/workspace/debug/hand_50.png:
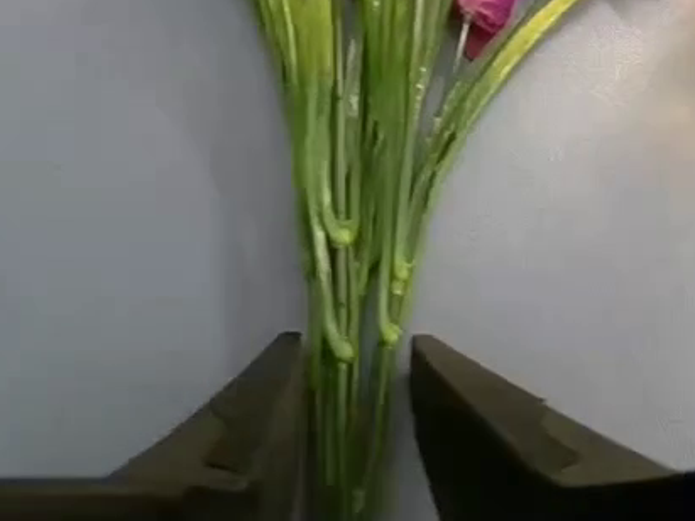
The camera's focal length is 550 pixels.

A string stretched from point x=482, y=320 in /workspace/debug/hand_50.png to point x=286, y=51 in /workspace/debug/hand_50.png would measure 7.3 cm.
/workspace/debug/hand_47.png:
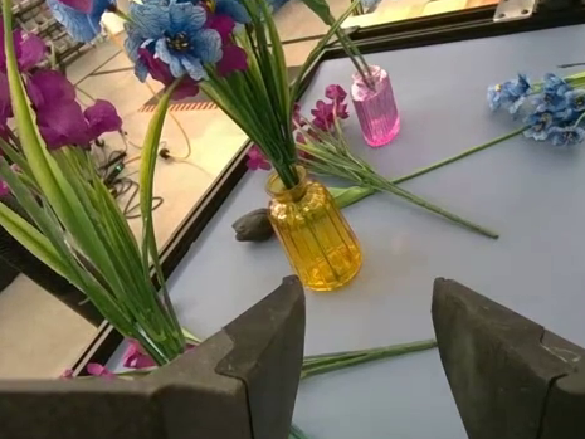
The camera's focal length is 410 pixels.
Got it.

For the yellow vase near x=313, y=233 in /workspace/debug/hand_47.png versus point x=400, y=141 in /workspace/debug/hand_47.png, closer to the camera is the yellow vase near x=313, y=233 in /workspace/debug/hand_47.png.
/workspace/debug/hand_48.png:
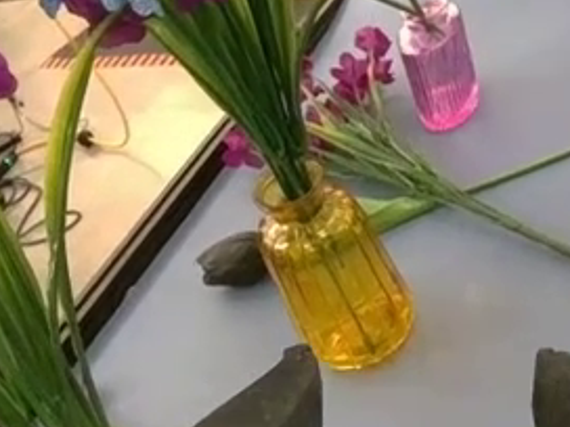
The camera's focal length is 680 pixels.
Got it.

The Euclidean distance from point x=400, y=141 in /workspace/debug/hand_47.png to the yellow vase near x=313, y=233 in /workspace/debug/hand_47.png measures 21.0 cm.
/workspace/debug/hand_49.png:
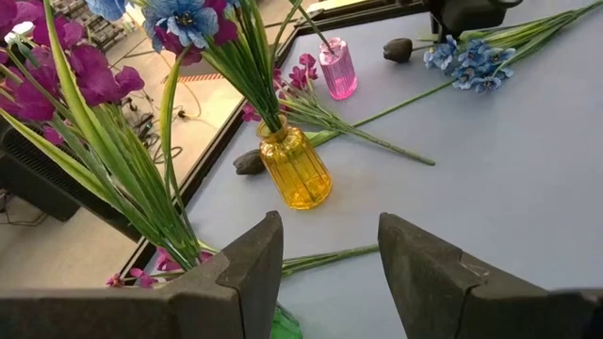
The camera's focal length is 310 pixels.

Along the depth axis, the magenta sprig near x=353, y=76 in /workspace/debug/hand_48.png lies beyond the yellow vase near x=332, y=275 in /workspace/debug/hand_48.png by 20.7 cm.
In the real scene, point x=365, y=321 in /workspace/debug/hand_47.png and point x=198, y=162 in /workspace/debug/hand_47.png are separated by 232.2 cm, point to point.
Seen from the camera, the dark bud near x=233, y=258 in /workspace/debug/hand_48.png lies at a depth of 44.4 cm.
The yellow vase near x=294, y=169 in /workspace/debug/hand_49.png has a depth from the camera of 33.2 cm.
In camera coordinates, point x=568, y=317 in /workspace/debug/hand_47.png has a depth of 26.4 cm.
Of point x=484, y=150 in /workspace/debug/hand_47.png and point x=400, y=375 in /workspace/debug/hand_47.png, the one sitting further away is point x=484, y=150 in /workspace/debug/hand_47.png.
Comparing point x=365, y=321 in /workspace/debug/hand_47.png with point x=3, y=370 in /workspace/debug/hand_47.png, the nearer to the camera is point x=365, y=321 in /workspace/debug/hand_47.png.
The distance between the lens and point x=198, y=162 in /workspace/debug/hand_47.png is 252.8 cm.
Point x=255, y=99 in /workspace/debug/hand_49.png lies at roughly 27.1 cm from the camera.
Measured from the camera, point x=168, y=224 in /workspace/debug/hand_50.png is 11.4 cm away.
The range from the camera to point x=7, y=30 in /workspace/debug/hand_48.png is 399.9 cm.
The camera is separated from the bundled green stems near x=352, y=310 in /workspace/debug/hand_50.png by 10.3 cm.
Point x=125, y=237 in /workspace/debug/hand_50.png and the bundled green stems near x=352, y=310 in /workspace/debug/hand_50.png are 5.0 cm apart.
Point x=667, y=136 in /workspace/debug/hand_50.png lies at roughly 14.1 cm from the camera.
